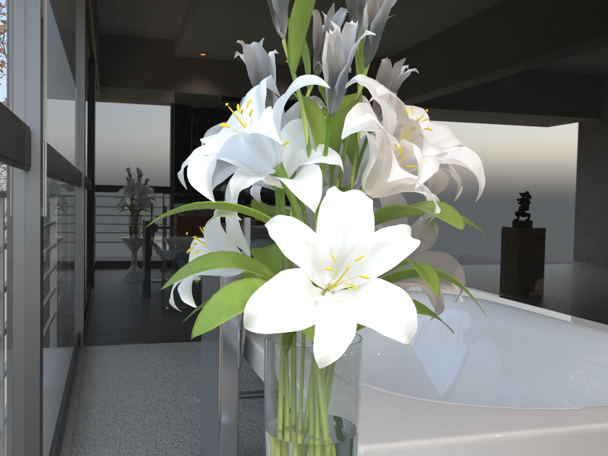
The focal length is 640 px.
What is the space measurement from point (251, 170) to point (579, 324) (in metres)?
1.92

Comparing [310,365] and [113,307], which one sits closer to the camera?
[310,365]

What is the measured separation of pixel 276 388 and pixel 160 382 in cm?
252

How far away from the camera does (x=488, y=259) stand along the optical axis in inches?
188

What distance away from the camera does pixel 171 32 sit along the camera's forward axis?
4.04 meters

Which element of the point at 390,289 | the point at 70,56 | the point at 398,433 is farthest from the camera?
the point at 70,56

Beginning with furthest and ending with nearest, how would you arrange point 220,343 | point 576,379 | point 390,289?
point 576,379, point 220,343, point 390,289

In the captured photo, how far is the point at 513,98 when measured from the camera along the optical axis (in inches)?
188

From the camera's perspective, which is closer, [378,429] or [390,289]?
[390,289]

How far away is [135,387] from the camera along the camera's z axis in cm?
314

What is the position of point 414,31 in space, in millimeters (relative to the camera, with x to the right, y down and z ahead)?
(771, -1376, 4522)

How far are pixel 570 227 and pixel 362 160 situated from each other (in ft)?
14.4

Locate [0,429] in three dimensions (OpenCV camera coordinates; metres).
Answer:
(-0.83, 0.55, 1.73)

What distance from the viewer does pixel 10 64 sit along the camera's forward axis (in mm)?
2096

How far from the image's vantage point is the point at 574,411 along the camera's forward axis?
136 cm

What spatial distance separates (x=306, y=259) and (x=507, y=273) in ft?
14.3

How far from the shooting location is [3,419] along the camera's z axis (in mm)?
1791

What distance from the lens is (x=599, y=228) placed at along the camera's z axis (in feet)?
16.6

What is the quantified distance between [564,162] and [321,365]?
4.70m

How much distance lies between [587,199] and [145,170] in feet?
10.9

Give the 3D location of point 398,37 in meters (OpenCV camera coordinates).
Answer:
(0.66, -1.33, 4.49)

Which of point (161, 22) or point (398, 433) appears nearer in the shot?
point (398, 433)

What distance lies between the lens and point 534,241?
16.0 feet
